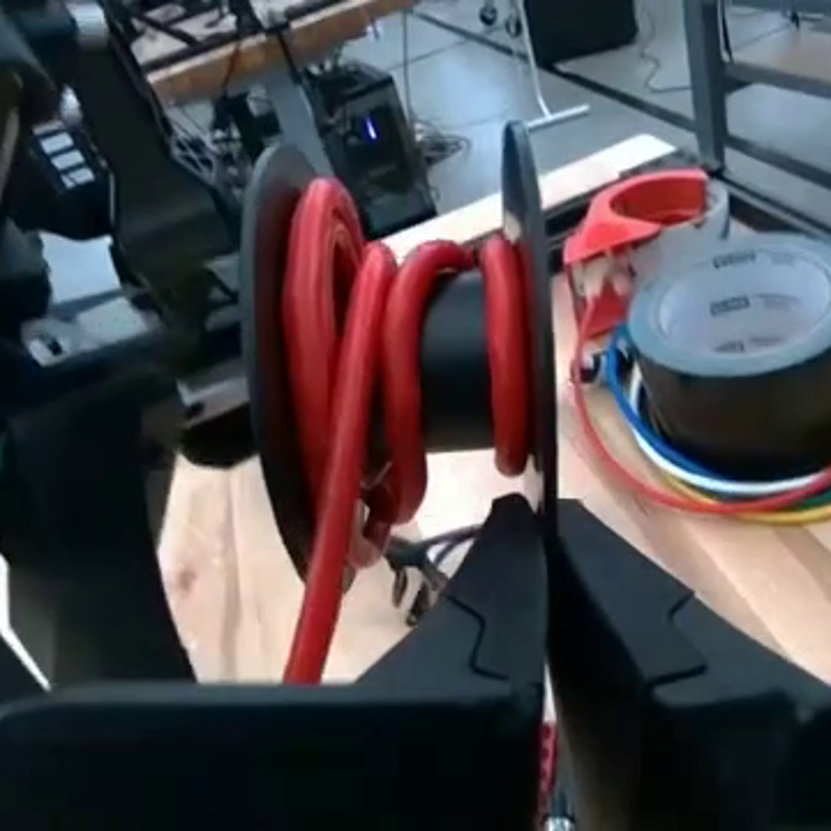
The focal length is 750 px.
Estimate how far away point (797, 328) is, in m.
0.33
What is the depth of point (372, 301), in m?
0.10
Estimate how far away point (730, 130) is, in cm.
258.4
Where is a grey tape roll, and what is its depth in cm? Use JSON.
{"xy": [746, 324], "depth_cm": 35.1}
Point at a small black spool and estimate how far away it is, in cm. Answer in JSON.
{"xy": [455, 345], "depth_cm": 10.2}
